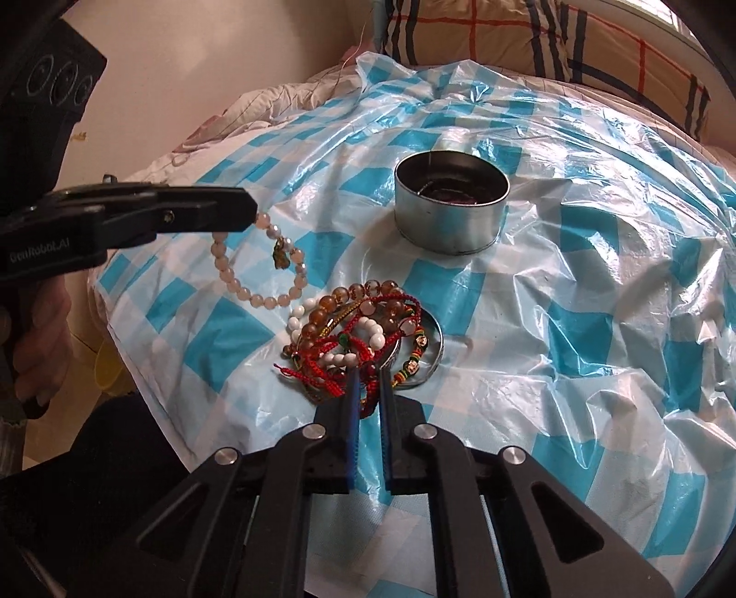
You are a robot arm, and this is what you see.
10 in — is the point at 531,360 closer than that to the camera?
yes
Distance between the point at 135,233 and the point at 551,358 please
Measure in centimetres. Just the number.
21.6
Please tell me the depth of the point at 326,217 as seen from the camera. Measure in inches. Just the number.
10.2
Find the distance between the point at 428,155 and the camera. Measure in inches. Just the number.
9.3
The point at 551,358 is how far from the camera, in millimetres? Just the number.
146
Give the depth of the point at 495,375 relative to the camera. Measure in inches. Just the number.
5.6
